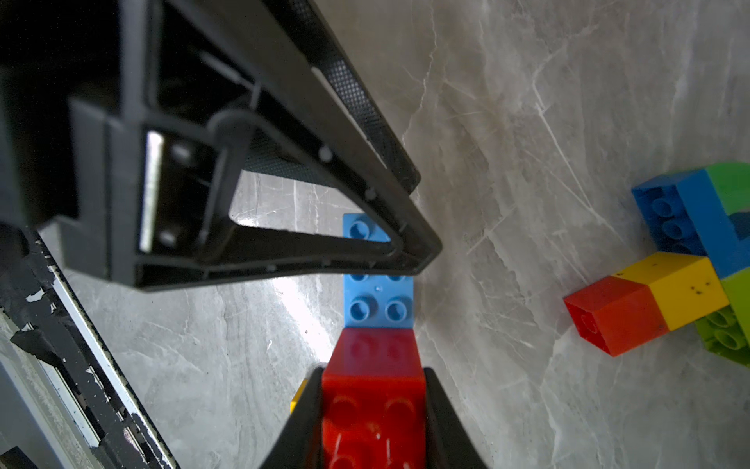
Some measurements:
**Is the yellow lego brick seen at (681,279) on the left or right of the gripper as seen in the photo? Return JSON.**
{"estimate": "right"}

